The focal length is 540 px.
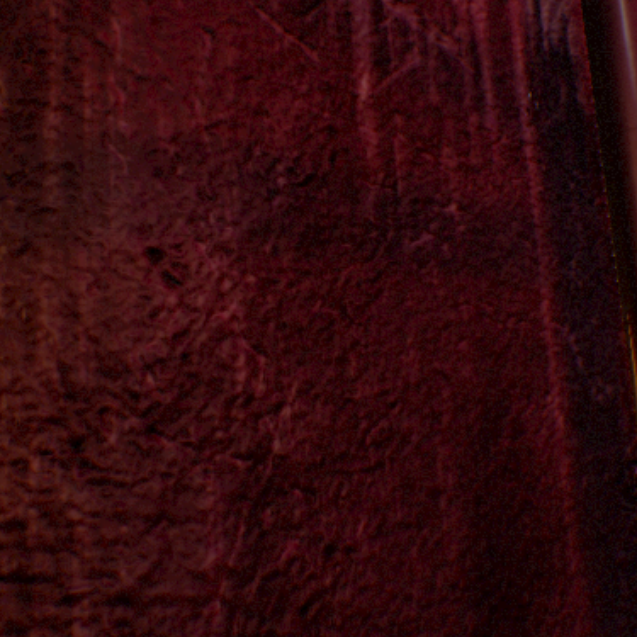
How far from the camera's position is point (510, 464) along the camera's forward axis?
4.48ft

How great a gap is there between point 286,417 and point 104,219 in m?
0.51

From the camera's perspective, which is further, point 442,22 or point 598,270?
point 598,270

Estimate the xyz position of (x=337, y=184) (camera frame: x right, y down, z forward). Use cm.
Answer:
(4, -30, 117)

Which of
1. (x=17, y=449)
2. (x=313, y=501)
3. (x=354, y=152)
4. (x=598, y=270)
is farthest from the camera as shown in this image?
(x=598, y=270)

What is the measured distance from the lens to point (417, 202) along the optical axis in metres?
1.27

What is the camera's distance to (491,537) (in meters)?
1.33

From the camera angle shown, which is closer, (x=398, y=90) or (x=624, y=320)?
(x=398, y=90)

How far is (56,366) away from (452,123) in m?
1.06

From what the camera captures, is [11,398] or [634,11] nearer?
[11,398]

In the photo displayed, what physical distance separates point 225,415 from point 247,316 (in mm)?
188

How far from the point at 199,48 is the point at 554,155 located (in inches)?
40.5

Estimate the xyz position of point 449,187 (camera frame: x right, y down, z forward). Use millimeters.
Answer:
(322, -328, 1322)

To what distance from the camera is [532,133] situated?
1476 millimetres

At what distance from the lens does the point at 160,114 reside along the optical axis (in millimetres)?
1005

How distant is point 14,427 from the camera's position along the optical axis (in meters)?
0.94

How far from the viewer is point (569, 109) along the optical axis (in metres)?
1.56

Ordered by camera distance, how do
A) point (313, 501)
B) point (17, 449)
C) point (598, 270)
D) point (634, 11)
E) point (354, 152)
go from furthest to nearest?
point (598, 270) > point (634, 11) > point (354, 152) > point (313, 501) > point (17, 449)

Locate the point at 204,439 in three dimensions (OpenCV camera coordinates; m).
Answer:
(-0.21, 0.21, 1.02)

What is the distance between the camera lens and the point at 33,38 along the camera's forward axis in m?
0.95

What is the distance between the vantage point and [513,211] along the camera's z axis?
4.67 ft

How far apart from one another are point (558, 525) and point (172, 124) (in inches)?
51.3

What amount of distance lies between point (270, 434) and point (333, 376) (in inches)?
6.9
